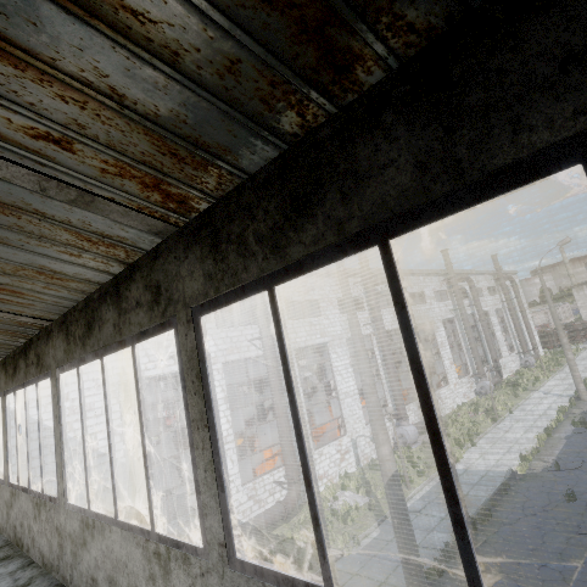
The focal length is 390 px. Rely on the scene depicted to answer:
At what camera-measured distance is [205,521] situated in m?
2.55

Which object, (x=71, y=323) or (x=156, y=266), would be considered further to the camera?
(x=71, y=323)

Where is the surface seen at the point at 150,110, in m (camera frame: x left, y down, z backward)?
(0.65, -0.84, -1.73)

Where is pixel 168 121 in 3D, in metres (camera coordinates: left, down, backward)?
(0.59, -0.82, -1.79)

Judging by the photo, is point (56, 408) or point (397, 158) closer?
point (397, 158)

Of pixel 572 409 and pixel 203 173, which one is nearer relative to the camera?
pixel 203 173

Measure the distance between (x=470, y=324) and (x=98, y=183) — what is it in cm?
4025

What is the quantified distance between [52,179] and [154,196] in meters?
0.54

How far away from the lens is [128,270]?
329 cm

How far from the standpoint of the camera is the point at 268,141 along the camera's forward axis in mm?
1898

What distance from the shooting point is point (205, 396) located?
8.27ft

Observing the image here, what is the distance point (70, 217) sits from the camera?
2.61 metres

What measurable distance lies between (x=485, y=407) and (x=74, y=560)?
28025 mm

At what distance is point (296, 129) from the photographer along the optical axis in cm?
182

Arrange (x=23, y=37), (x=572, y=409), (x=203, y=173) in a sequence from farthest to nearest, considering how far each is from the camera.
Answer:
(x=572, y=409) > (x=203, y=173) > (x=23, y=37)

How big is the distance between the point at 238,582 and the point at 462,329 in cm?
3716

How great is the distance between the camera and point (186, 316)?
264 centimetres

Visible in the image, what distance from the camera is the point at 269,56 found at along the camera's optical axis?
1.46 metres

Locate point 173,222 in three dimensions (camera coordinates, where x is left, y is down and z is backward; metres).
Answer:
(0.82, -0.50, -2.65)

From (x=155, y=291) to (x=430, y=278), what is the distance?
33973 mm

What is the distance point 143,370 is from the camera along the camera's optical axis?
15.2 meters

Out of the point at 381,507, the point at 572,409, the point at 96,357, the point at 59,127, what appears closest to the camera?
the point at 59,127

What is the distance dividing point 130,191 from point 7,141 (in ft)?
2.04
